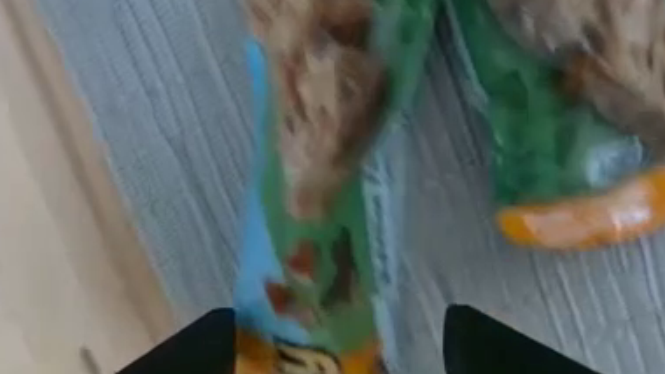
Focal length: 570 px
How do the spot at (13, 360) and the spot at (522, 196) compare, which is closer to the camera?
spot at (522, 196)
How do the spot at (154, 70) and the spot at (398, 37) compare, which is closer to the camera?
spot at (398, 37)
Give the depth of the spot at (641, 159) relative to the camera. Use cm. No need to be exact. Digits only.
9
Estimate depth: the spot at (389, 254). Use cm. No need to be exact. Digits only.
9
